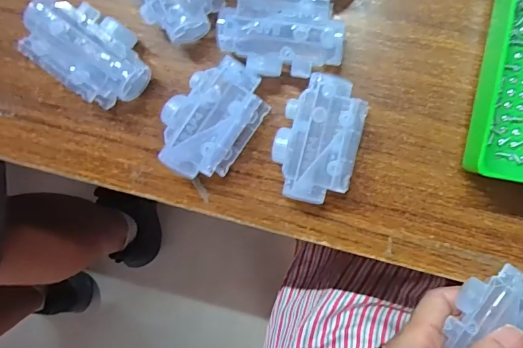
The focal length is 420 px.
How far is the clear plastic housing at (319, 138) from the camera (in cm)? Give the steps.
Opposite edges: (333, 75), (300, 201)
Physical span ≈ 7.4 cm
Span in the image = √((333 − 300)² + (201 − 75)²) = 130 px
Distance from the camera = focal length × physical span ÷ span in the image = 420 × 7.4 ÷ 130 = 23.9 cm
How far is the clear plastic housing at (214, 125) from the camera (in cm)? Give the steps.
Opposite edges: (242, 64), (170, 169)
Physical span ≈ 7.3 cm
Span in the image = √((242 − 170)² + (169 − 64)²) = 127 px
Distance from the camera = focal length × physical span ÷ span in the image = 420 × 7.3 ÷ 127 = 24.1 cm
